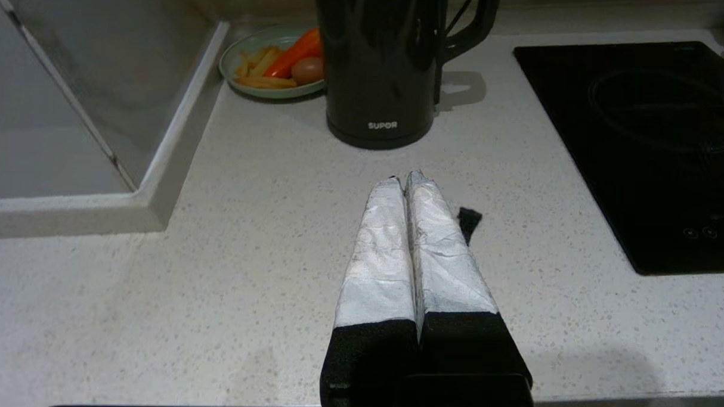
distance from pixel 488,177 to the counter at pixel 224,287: 0.306 m.
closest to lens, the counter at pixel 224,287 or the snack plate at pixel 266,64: The counter.
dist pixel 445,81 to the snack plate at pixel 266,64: 0.274 m.
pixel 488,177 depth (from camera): 0.448 m.
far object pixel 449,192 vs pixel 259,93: Pixel 259,93.
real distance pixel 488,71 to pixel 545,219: 0.285 m.
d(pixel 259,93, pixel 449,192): 0.305 m.
